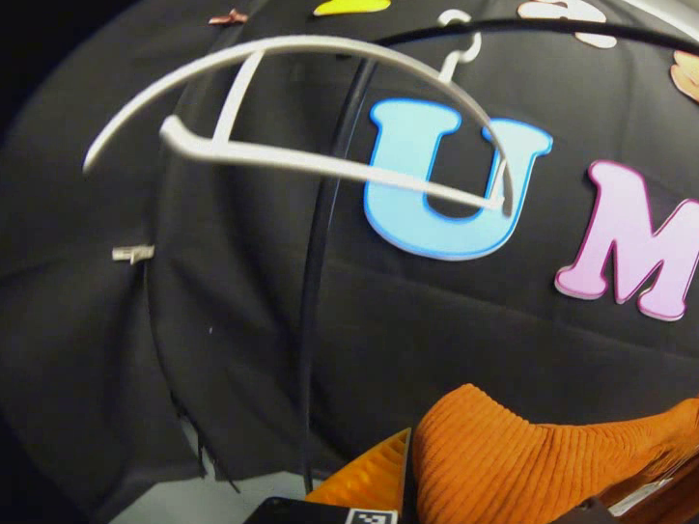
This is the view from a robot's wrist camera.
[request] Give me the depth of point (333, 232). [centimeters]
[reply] 58.9 centimeters.
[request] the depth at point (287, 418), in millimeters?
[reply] 765 millimeters.
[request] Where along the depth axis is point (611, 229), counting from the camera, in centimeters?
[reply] 41.1 centimeters.
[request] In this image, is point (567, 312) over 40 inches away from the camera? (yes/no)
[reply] No.
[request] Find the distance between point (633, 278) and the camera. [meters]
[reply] 0.403 meters.
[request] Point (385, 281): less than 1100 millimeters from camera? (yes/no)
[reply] Yes.
